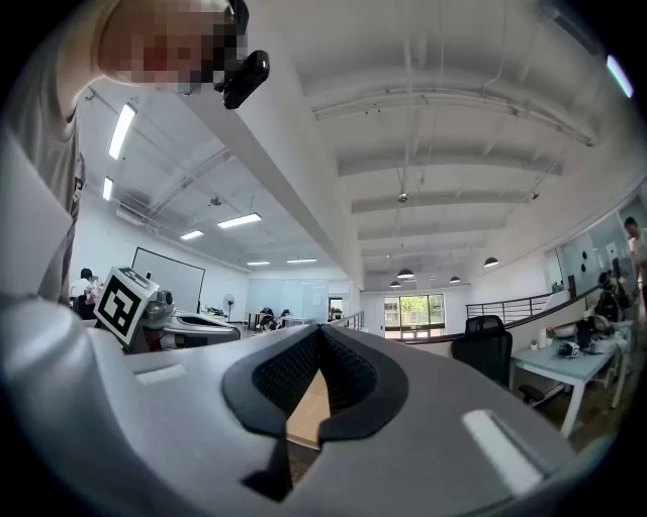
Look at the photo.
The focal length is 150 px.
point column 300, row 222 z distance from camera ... 1.70m
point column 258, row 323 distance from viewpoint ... 5.69m
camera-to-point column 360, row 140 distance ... 2.18m
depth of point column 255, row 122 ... 0.74m
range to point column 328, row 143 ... 2.22m
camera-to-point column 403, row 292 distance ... 6.35m
